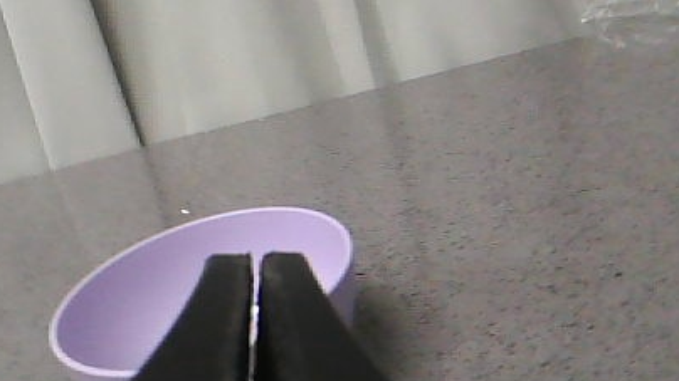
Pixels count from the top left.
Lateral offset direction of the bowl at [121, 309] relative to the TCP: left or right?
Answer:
left
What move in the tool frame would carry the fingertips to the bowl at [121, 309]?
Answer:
left by 2.4 inches / down by 6.2 inches / forward by 9.1 inches
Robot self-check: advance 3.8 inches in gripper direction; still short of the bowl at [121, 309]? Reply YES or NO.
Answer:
YES
